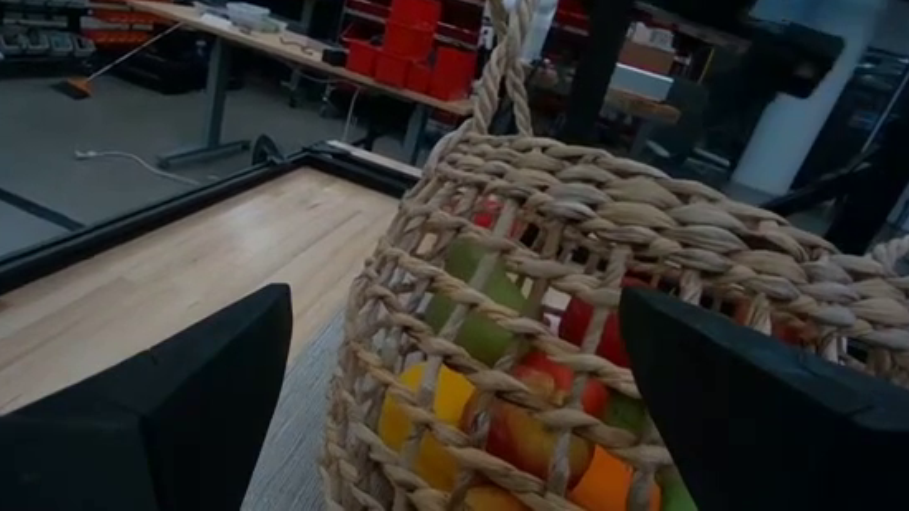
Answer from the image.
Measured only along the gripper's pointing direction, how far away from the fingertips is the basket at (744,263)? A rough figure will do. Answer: roughly 0.06 m
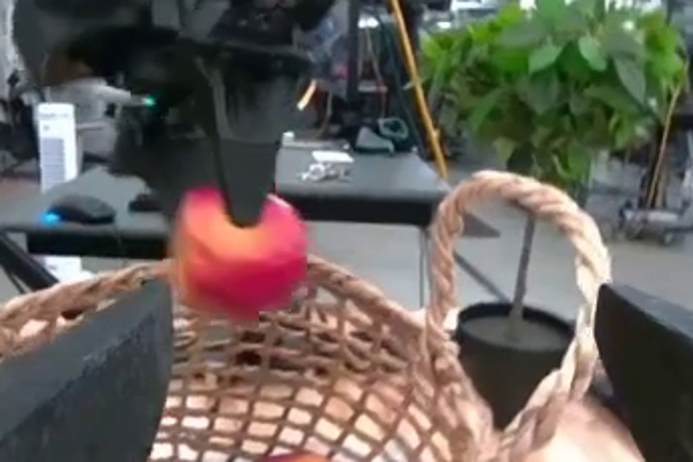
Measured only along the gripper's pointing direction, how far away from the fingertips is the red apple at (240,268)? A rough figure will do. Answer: roughly 0.17 m
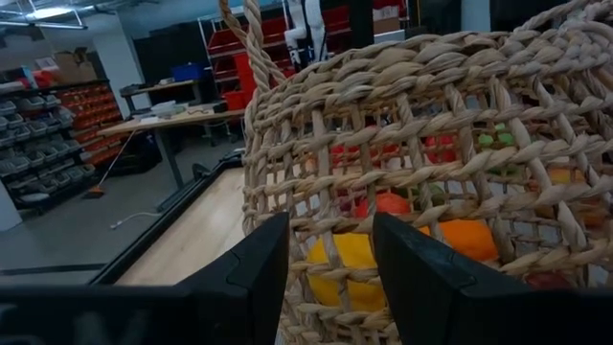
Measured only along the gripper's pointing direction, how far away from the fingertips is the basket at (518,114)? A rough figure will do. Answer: roughly 0.03 m
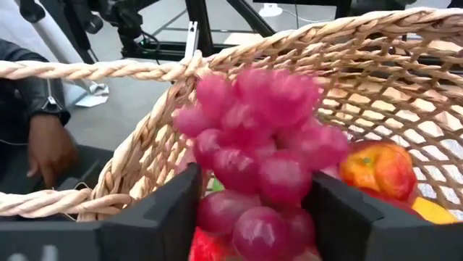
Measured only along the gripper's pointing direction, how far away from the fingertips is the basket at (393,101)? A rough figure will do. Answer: roughly 0.16 m
